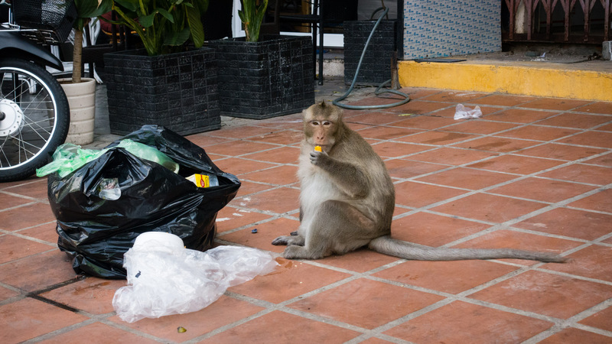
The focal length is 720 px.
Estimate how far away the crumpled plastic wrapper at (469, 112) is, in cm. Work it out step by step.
Endpoints: (453, 116), (482, 114)
Physical size ≈ 28.1 cm
Apparent size = √((482 − 453)² + (116 − 114)²) = 29 px
Distance from the camera = focal length × physical size ÷ apparent size = 720 × 28.1 ÷ 29 = 697.7 cm
